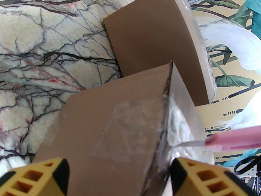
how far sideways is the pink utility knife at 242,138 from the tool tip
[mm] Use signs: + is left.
-71
